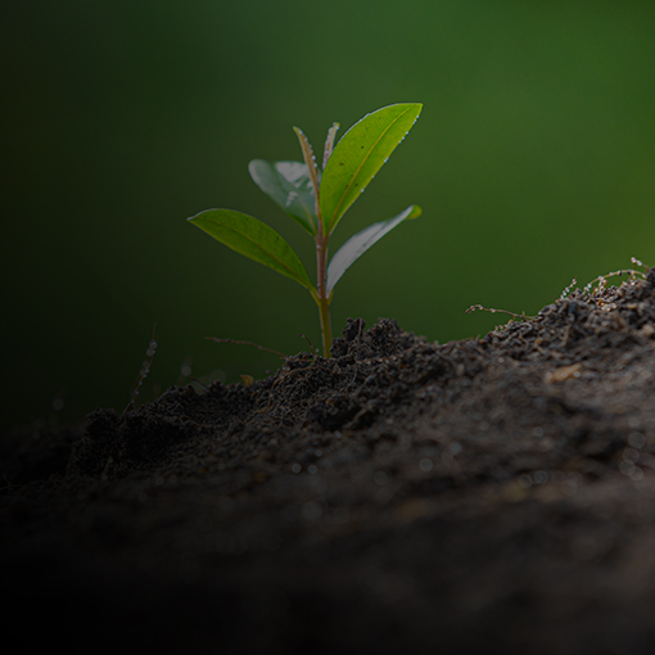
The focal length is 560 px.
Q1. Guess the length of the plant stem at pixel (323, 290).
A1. around 4.9 centimetres

